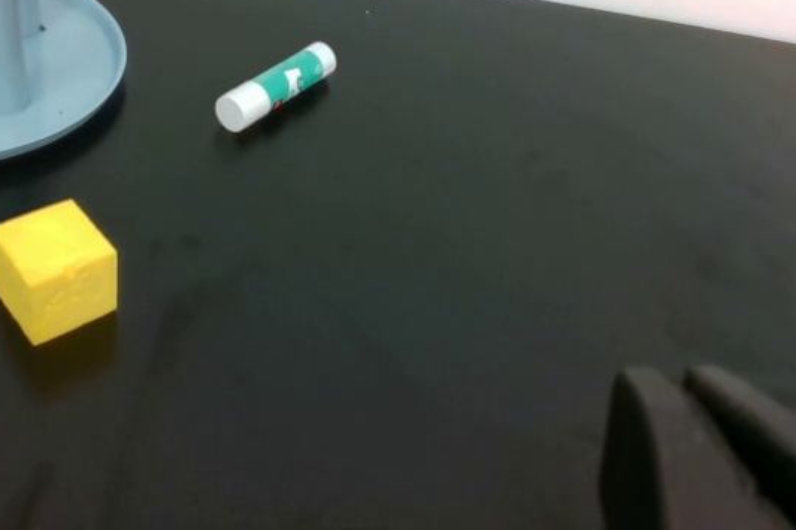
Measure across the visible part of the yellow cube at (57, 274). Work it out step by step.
True size ≈ 4.8 cm
Endpoints: (30, 212), (80, 327)
Apparent size = √((80 − 30)² + (327 − 212)²) = 125 px
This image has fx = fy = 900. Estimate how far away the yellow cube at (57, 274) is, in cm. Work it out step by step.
Distance = focal length × true size ÷ apparent size = 900 × 4.8 ÷ 125 = 34.6 cm
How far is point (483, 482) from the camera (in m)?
0.327
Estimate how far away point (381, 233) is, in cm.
42.0
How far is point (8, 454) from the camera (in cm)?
30.7
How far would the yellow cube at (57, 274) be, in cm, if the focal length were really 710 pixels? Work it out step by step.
Distance = focal length × true size ÷ apparent size = 710 × 4.8 ÷ 125 = 27.3 cm
